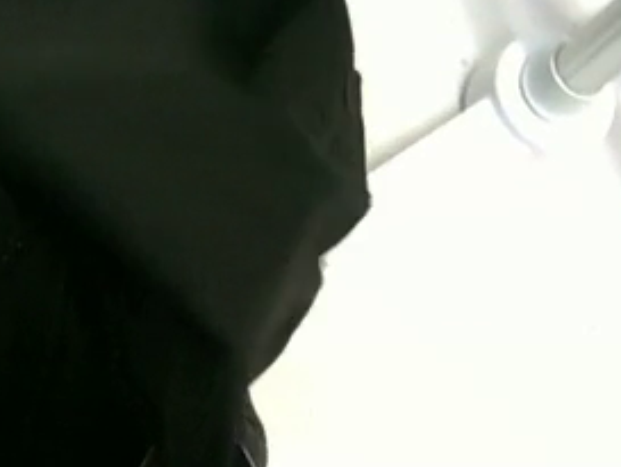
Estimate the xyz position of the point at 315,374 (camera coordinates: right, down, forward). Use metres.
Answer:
(0.002, 0.057, 0.364)

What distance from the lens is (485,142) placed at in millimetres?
401

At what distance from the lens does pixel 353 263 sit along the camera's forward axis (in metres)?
0.39

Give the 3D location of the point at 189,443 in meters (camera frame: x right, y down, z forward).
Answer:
(-0.016, 0.028, 0.119)

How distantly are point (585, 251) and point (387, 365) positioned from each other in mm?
110

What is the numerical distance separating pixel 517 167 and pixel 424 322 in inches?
3.32

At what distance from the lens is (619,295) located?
1.360 ft

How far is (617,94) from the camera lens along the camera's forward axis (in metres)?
0.45

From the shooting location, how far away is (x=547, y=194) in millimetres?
422

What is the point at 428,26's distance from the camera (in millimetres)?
437

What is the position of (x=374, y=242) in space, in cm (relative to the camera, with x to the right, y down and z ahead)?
(2.6, 0.4, 38.9)

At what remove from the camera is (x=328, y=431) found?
35.7cm

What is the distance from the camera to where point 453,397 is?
14.84 inches

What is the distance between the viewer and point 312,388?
14.23 inches
